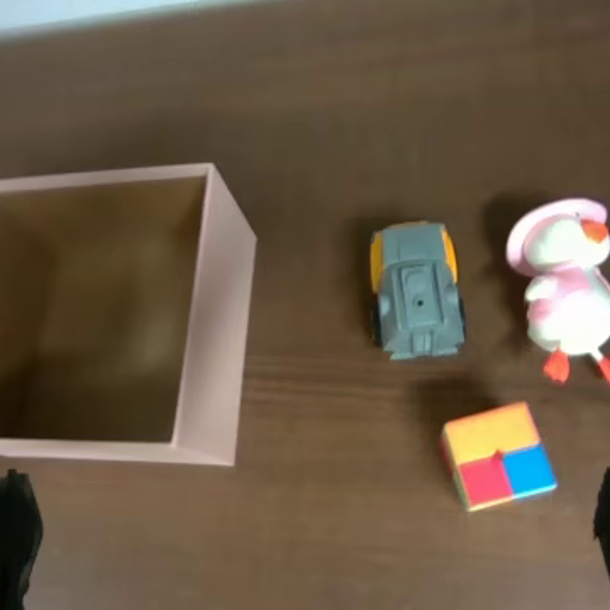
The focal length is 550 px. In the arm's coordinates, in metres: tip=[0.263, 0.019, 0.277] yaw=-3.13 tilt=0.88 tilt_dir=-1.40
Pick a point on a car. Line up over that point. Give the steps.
Car: pixel (419, 316)
Going straight down, the gripper lands at: (388, 542)
Gap right in the image: about 0.028 m
Gap up in the image: about 0.127 m
Image right, in the arm's axes = (cos(yaw), sin(yaw)) = (cos(-3.13), sin(-3.13)) = (-1.000, -0.012)
Image up, in the arm's axes = (-sin(yaw), cos(yaw)) = (0.012, -1.000)
Move = gap right * image right + gap up * image up = 0.028 * (-1.000, -0.012) + 0.127 * (0.012, -1.000) = (-0.026, -0.127) m
Target = tip + move = (0.263, 0.019) + (-0.026, -0.127) = (0.237, -0.108) m
Length of the move = sqrt((-0.026)^2 + (-0.127)^2) = 0.130 m
Lined up already (within 0.02 m)? 0.130 >= 0.02, so no
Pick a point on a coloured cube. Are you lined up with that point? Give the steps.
Coloured cube: pixel (499, 458)
Going straight down, the gripper lands at: (388, 542)
Gap right in the image: about 0.068 m
Gap up in the image: about 0.043 m
Image right, in the arm's axes = (cos(yaw), sin(yaw)) = (cos(-3.13), sin(-3.13)) = (-1.000, -0.012)
Image up, in the arm's axes = (-sin(yaw), cos(yaw)) = (0.012, -1.000)
Move = gap right * image right + gap up * image up = 0.068 * (-1.000, -0.012) + 0.043 * (0.012, -1.000) = (-0.067, -0.044) m
Target = tip + move = (0.263, 0.019) + (-0.067, -0.044) = (0.196, -0.025) m
Length of the move = sqrt((-0.067)^2 + (-0.044)^2) = 0.080 m
Lined up (within 0.02 m)? 0.080 >= 0.02, so no
